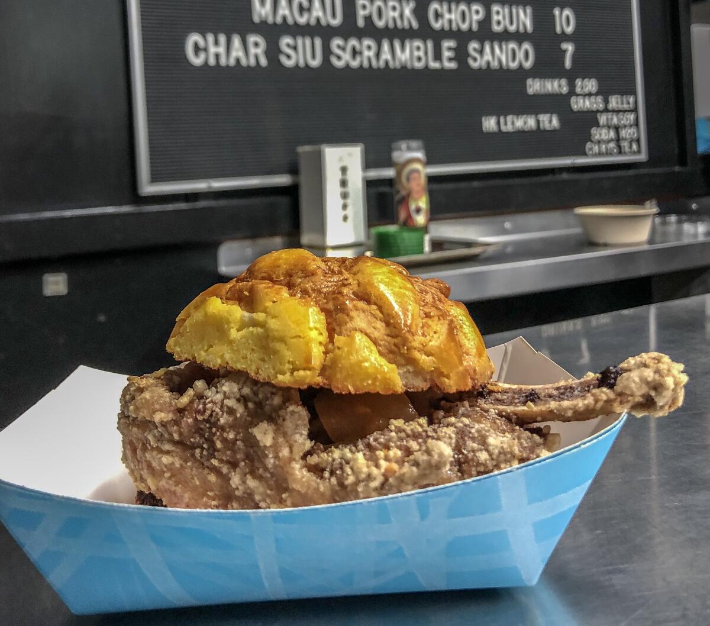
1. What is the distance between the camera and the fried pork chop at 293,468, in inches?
14.4 inches.
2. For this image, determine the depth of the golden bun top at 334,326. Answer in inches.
14.9 inches.
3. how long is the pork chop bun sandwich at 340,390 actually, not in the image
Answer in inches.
7.0 inches.
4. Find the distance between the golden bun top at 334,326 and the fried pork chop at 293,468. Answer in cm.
4.6 centimetres.
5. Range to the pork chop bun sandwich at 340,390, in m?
0.369 metres.
